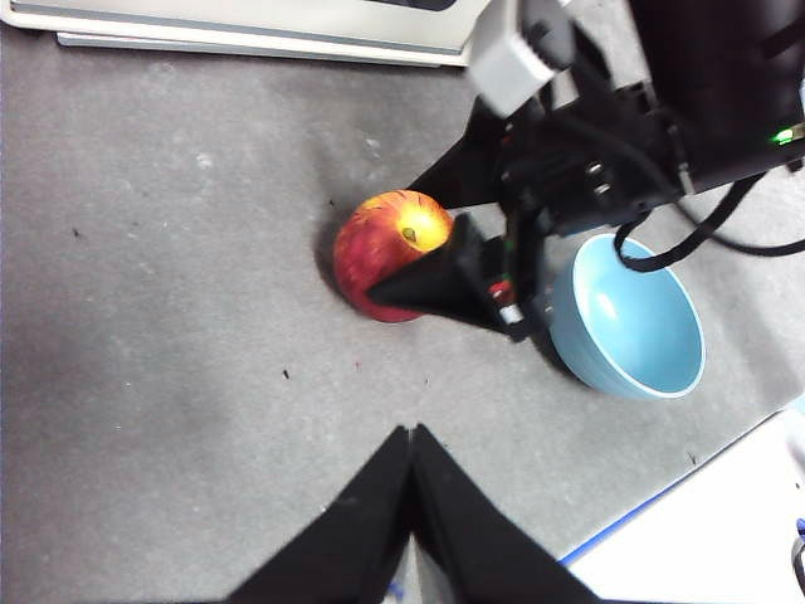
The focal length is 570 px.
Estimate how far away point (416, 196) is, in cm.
32.7
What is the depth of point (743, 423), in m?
0.505
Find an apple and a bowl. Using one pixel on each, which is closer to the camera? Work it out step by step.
Apple: at (395, 227), depth: about 31.2 cm
Bowl: at (627, 334), depth: about 45.3 cm
Comparison: 31.2 < 45.3
Closer: apple
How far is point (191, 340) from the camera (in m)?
0.297
